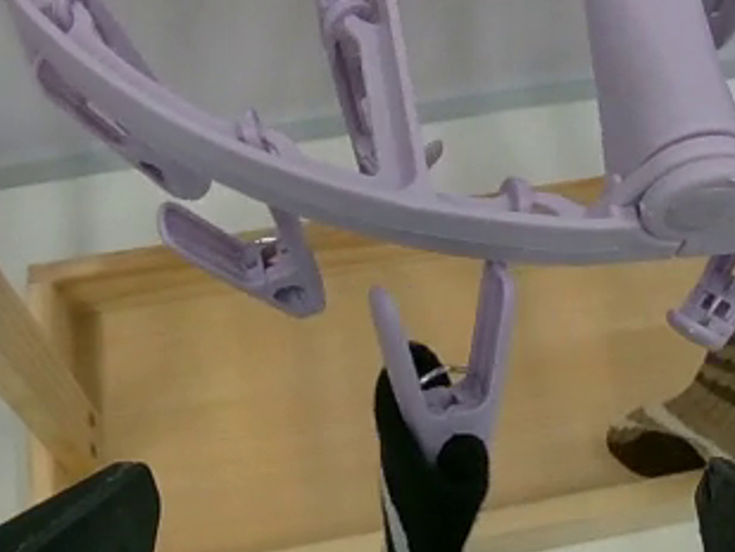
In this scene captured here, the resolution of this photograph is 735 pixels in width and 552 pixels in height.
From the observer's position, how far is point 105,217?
2.329ft

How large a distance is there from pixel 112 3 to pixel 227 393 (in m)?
0.271

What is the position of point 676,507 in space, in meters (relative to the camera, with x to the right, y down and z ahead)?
(0.185, 0.138, 0.536)

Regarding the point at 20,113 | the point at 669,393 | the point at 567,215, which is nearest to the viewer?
the point at 567,215

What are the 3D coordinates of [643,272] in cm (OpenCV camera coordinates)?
(19.8, -0.2, 65.9)

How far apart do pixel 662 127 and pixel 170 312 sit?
1.674 feet

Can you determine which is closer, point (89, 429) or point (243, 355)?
point (89, 429)

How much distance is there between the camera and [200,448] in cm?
59.9

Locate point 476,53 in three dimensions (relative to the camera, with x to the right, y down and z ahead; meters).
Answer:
(0.086, -0.171, 0.737)

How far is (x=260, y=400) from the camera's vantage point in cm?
61.6

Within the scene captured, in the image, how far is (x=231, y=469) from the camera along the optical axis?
59.0 centimetres

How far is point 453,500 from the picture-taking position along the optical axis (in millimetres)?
191

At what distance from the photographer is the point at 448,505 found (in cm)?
19.1

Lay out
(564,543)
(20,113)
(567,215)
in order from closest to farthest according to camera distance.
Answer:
(567,215), (564,543), (20,113)

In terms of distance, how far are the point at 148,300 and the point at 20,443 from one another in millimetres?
127

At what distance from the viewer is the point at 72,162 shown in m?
0.743

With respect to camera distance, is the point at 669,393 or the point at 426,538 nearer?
the point at 426,538

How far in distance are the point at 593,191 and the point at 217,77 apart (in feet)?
0.950

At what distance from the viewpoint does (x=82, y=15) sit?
0.220 meters

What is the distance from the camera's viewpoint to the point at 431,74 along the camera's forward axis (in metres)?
0.746

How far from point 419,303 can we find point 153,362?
0.612ft

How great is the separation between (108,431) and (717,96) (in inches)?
19.76

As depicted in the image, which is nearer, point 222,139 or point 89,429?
point 222,139
